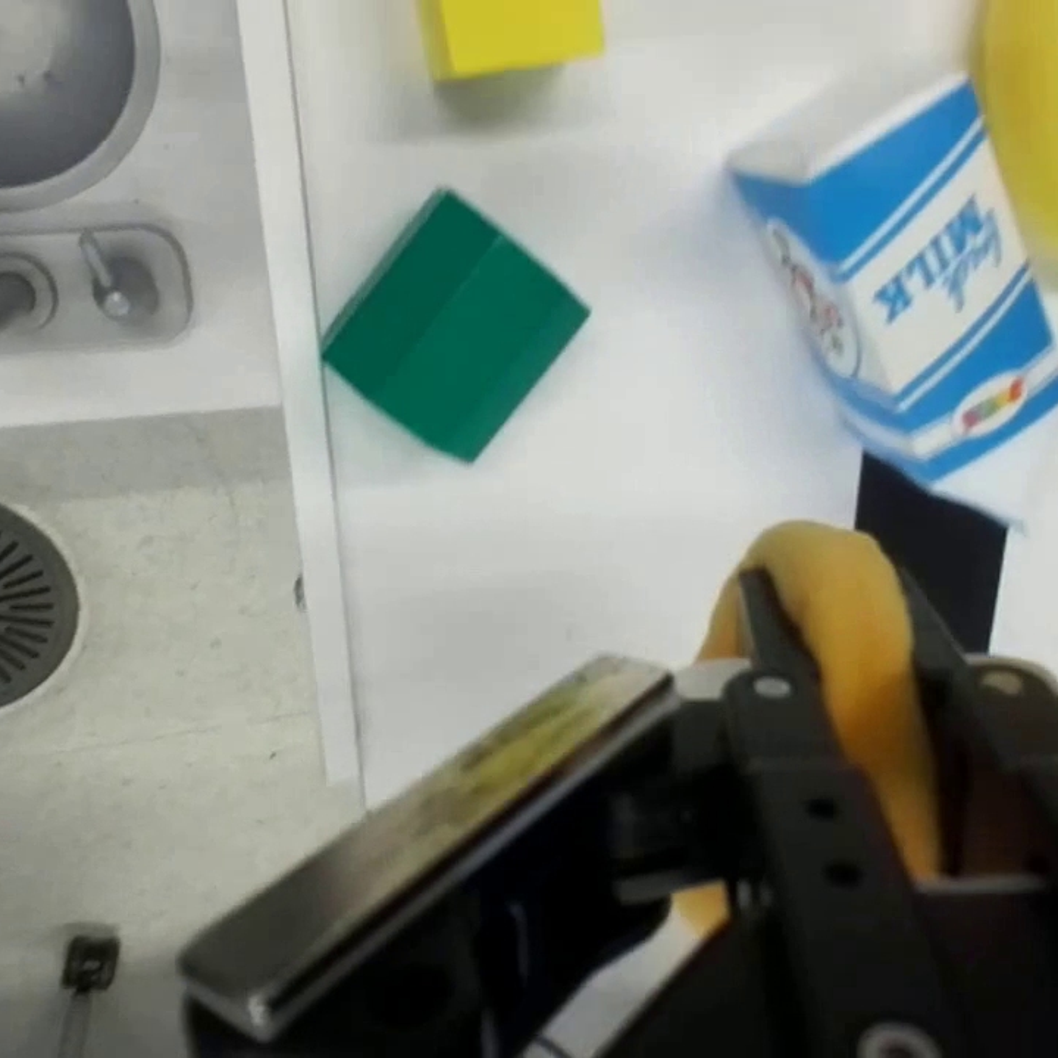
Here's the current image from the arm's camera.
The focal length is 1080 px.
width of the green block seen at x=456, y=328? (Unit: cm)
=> Maybe 3.6 centimetres.
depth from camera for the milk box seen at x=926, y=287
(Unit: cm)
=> It's 22.1 centimetres away.
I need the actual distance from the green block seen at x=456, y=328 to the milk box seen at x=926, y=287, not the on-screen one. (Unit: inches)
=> 3.8 inches
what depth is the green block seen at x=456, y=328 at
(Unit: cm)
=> I'd estimate 19.8 centimetres.
